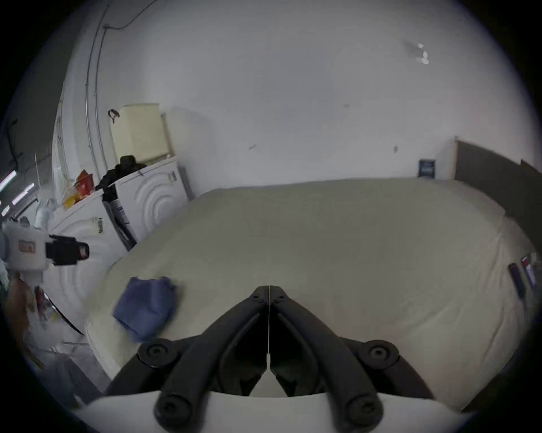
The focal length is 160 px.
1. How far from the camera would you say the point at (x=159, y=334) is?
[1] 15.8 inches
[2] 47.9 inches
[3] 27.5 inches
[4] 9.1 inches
4
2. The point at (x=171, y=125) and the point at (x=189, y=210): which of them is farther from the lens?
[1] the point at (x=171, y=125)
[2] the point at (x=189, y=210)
1
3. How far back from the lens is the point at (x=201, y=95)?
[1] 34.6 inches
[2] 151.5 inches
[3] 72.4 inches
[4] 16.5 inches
1
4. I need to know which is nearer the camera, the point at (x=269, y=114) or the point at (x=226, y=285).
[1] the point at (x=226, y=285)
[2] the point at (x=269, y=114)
1
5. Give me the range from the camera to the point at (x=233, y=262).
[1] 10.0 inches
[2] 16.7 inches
2
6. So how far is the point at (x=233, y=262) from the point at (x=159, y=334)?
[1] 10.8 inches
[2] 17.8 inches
1
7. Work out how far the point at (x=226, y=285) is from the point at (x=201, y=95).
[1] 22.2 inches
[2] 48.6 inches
2
